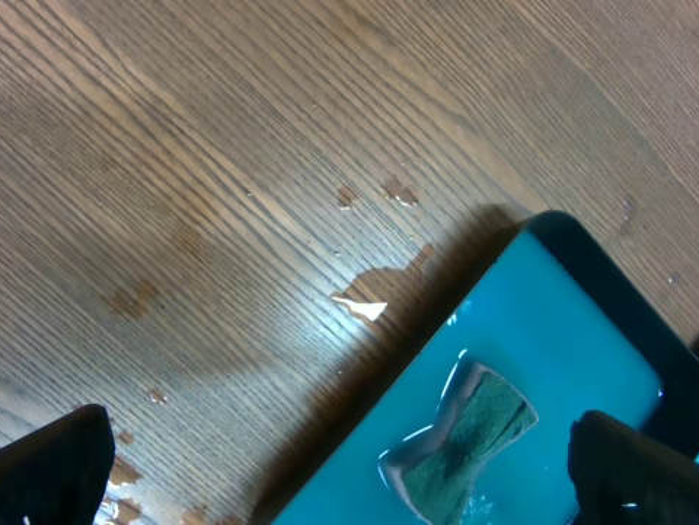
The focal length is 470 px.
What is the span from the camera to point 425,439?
11.16 inches

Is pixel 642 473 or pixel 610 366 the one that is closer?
pixel 642 473

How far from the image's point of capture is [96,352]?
0.247 meters

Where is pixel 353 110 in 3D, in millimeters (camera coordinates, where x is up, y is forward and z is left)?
(90, 281, -2)

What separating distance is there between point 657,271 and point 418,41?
0.757 feet

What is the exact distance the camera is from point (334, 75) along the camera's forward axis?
27.8 cm

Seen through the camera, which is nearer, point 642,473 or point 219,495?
point 642,473

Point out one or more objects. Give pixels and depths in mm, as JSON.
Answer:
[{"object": "small dark-blue tray", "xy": [559, 350], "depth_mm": 310}, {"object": "wooden table", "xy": [93, 190], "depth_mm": 246}]

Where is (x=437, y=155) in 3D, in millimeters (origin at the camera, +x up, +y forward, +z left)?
(66, 294, -54)

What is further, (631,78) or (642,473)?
(631,78)

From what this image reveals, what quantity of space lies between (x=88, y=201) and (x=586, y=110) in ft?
1.033

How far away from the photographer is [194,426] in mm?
259

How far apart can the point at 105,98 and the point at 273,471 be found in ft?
0.738

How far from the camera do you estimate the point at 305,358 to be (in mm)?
274

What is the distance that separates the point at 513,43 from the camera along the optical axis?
1.006ft

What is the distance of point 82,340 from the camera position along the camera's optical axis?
245 mm

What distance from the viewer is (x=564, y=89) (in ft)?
1.038

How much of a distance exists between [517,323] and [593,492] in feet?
0.727
